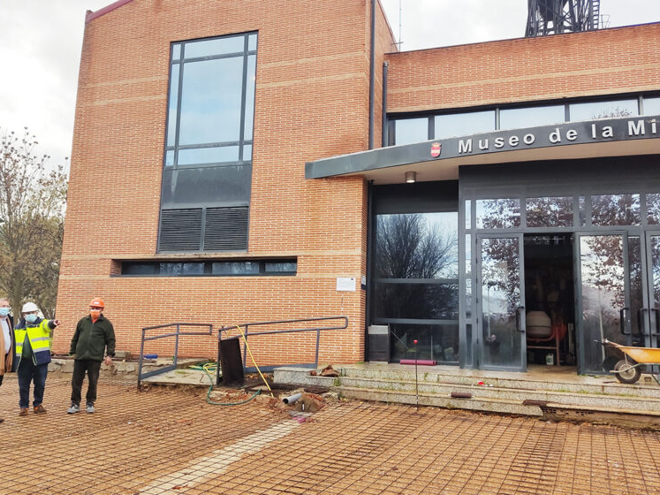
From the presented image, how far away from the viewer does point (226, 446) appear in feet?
19.0

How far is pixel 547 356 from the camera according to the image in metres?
11.8

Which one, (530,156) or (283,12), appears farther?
(283,12)

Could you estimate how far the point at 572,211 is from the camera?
32.9 feet

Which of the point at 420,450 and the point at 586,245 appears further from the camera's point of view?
the point at 586,245

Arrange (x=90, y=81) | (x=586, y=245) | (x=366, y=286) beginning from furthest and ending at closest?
(x=90, y=81), (x=366, y=286), (x=586, y=245)

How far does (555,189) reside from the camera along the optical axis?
10.2 m

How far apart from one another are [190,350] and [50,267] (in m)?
17.1

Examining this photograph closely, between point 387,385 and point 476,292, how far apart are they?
287cm

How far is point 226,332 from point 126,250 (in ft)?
11.4

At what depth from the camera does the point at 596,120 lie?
909cm

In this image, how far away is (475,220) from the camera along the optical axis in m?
10.5

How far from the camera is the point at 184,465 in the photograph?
16.6 feet

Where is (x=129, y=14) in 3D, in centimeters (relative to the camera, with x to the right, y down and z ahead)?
(-544, -632, 1408)

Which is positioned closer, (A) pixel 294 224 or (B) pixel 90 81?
(A) pixel 294 224

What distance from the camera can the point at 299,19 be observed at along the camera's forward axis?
1255cm

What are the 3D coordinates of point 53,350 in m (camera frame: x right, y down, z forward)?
(-7.04, 2.62, 13.17)

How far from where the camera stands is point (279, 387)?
897cm

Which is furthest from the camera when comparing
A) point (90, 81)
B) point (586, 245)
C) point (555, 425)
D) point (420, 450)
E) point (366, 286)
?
point (90, 81)

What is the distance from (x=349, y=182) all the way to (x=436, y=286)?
9.70 feet

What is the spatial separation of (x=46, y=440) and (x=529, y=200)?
29.4 feet

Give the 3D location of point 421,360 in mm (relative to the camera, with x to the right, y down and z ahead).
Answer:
(1907, 2365, 10985)

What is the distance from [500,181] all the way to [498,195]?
0.97 ft
